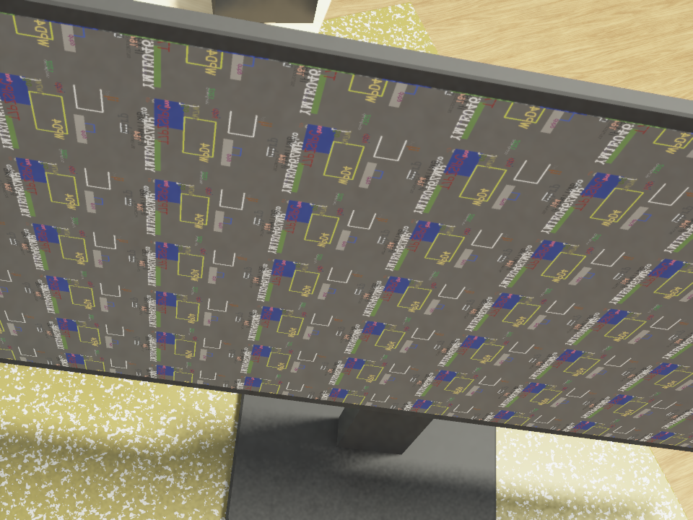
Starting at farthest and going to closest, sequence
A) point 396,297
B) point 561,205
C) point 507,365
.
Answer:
1. point 507,365
2. point 396,297
3. point 561,205

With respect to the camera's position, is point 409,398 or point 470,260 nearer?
point 470,260

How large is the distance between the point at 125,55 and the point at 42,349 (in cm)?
31.4

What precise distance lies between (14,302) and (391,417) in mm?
290

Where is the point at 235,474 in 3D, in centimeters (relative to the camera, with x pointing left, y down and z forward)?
(8.8, 17.1, 73.9)

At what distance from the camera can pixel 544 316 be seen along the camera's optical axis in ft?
1.590

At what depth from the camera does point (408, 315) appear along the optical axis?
496 millimetres

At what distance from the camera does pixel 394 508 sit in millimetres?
750

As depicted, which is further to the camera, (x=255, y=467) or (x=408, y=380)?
(x=255, y=467)

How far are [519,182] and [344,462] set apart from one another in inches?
17.30

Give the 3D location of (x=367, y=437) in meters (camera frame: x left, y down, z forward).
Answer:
(-0.016, 0.140, 0.734)

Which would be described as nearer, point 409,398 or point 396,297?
point 396,297

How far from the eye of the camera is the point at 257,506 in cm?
73.1

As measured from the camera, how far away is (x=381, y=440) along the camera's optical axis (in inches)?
29.12

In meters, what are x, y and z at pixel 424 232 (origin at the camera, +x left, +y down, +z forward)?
(-0.035, -0.012, 0.415)

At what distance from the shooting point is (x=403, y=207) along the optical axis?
397 millimetres

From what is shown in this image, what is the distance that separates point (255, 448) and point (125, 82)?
0.470 metres

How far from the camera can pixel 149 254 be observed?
0.455 m

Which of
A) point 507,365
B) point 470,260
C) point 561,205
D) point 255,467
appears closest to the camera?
point 561,205

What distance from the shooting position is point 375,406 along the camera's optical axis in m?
0.637

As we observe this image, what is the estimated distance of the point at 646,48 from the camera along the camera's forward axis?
7.028ft

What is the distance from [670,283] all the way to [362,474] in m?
0.383

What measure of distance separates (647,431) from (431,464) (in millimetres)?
197
